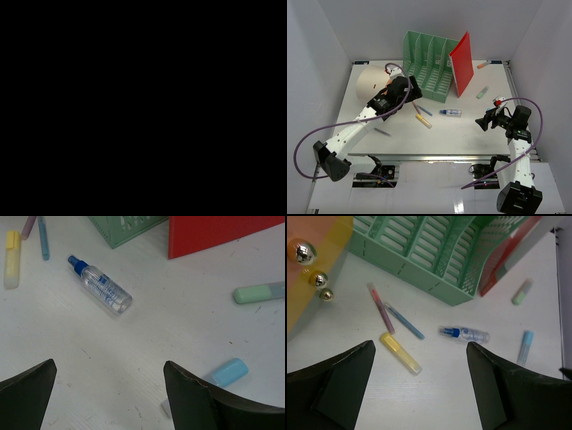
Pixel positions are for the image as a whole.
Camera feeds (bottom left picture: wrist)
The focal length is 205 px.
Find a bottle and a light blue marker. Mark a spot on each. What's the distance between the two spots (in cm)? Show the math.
Bottle: pixel (102, 286), depth ≈ 30.8 cm
Light blue marker: pixel (227, 372), depth ≈ 25.8 cm
Gap in the image plane ≈ 20.4 cm
Depth gap = 30.8 − 25.8 = 5.0 cm
Distance = √(gap in the image plane² + depth gap²) = √(20.4² + 5.0²) = 21.0 cm
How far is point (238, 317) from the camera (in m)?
0.297
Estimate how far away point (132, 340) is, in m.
0.301
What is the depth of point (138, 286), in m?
0.329
